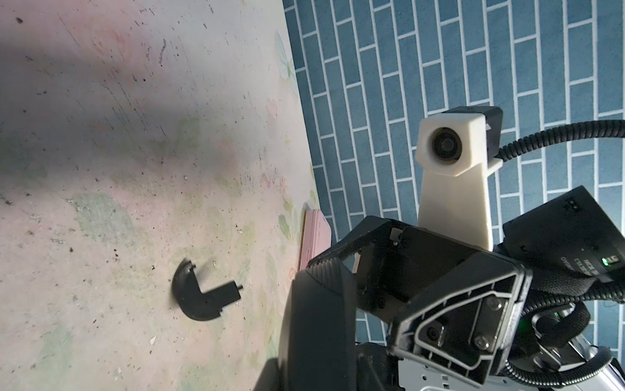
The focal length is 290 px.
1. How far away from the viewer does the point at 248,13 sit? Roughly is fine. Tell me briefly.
Roughly 441 millimeters.
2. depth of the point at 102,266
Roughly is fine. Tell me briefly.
It's roughly 199 millimeters from the lens.
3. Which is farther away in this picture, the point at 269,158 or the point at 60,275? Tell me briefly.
The farther one is the point at 269,158.
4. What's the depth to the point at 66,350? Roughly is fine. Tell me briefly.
About 173 millimeters.
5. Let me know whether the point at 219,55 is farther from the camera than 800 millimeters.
No.
